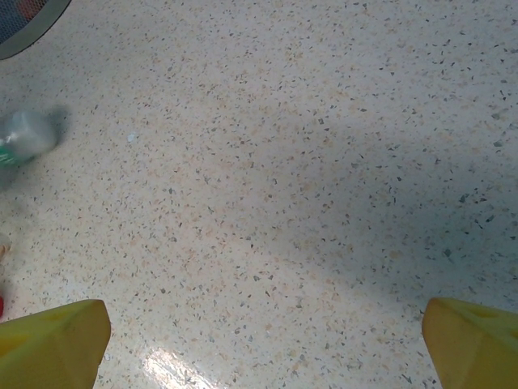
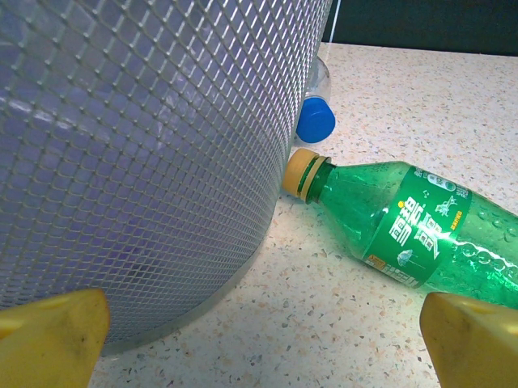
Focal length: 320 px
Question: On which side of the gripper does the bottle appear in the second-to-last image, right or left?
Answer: Left.

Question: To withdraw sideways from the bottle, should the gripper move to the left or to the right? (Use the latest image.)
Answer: Left.

